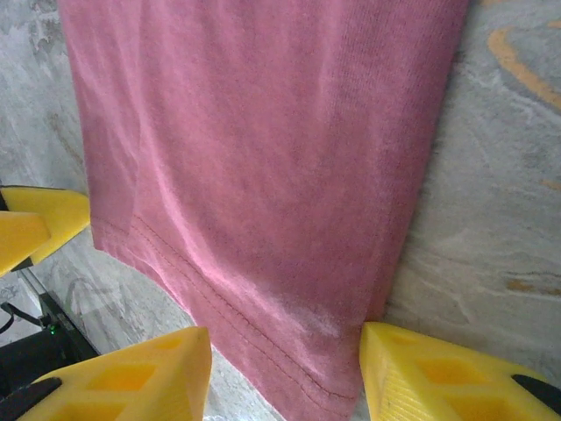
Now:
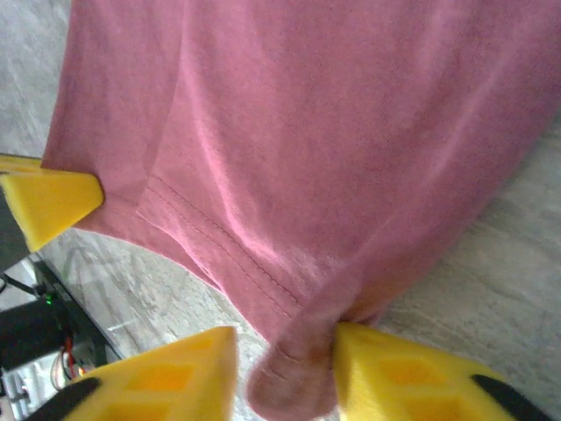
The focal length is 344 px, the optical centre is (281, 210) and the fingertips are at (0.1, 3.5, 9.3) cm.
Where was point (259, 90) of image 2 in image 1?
[201, 140]
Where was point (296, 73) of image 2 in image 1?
[227, 124]
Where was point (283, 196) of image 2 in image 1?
[228, 231]
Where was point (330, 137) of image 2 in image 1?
[258, 177]
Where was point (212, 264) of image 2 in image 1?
[182, 293]
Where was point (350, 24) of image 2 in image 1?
[261, 84]
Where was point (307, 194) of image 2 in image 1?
[246, 228]
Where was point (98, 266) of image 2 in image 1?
[94, 295]
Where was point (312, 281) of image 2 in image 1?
[257, 304]
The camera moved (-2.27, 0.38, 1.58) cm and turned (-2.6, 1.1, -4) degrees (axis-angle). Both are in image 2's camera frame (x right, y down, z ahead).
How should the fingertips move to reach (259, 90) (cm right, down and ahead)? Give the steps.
Match in image 1: (201, 140)
Lens distortion: small
With the camera's turn undone = (201, 140) rotated by (2.6, -1.1, 4) degrees = (199, 117)
Parallax in x = 199 - 259 = -60 px
Pixels from centre = 199 - 281 = -82 px
Depth = (focal length * move right - pixels from centre * move ahead) / parallax = (344 * (-2.27) - (-82) * 1.58) / (-60) = (-780.88 - (-129.56)) / (-60) = -651.32 / (-60) = 10.9 cm
Right of the camera = (x - centre x) * depth / focal length = (259 - 281) * 10.9 / 344 = -0.7 cm
Down from the camera = (y - centre y) * depth / focal length = (90 - 210) * 10.9 / 344 = -3.8 cm
From the fingertips = (right, down, depth) - fingertips = (-0.7, -3.8, 10.9) - (0.1, 3.5, 9.3) = (-0.8, -7.3, 1.6) cm
Between the fingers? no
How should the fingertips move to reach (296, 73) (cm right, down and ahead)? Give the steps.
Match in image 1: (227, 124)
Lens distortion: small
With the camera's turn undone = (227, 124) rotated by (2.6, -1.1, 4) degrees = (226, 103)
Parallax in x = 226 - 296 = -70 px
Pixels from centre = 226 - 281 = -55 px
Depth = (focal length * move right - pixels from centre * move ahead) / parallax = (344 * (-2.27) - (-55) * 1.58) / (-70) = (-780.88 - (-86.9)) / (-70) = -693.98 / (-70) = 9.9 cm
Right of the camera = (x - centre x) * depth / focal length = (296 - 281) * 9.9 / 344 = 0.4 cm
Down from the camera = (y - centre y) * depth / focal length = (73 - 210) * 9.9 / 344 = -3.9 cm
From the fingertips = (right, down, depth) - fingertips = (0.4, -3.9, 9.9) - (0.1, 3.5, 9.3) = (0.3, -7.4, 0.6) cm
Between the fingers? no
